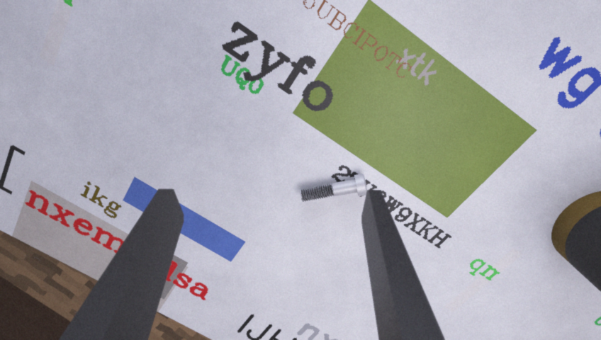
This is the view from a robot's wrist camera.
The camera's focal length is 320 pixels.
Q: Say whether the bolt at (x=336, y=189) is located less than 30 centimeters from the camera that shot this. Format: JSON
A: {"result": true}
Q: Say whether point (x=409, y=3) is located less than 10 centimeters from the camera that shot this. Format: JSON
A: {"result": false}
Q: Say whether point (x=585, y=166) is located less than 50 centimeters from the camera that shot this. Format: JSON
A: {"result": true}
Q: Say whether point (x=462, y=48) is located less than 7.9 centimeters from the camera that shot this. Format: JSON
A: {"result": false}
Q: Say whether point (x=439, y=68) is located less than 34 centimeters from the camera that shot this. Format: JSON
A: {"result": true}
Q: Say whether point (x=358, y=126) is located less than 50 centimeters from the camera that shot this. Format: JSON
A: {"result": true}
